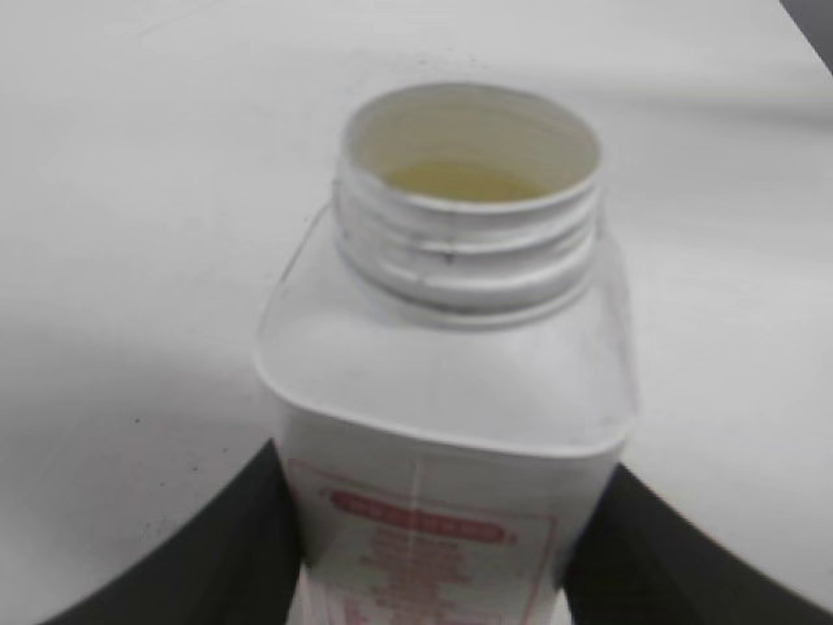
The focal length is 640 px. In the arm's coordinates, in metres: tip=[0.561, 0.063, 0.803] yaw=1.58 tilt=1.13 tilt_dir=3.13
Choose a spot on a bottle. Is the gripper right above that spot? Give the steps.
Bottle: at (464, 511)
Where the gripper would land: (417, 564)
Gap right in the image: about 0.003 m
Gap up in the image: about -0.023 m (measured in the arm's xy plane; from this camera angle, the point appears above the landing spot)
Image right, in the arm's axes = (cos(yaw), sin(yaw)) = (cos(1.58), sin(1.58)) = (-0.009, 1.000)
Image up, in the arm's axes = (-sin(yaw), cos(yaw)) = (-1.000, -0.009)
Move = gap right * image right + gap up * image up = 0.003 * (-0.009, 1.000) + (-0.023) * (-1.000, -0.009) = (0.023, 0.003) m
New position = tip + move = (0.561, 0.063) + (0.023, 0.003) = (0.584, 0.066) m
Length of the move = sqrt(0.023^2 + 0.003^2) = 0.023 m
Lined up (within 0.02 m)? 0.023 >= 0.02, so no
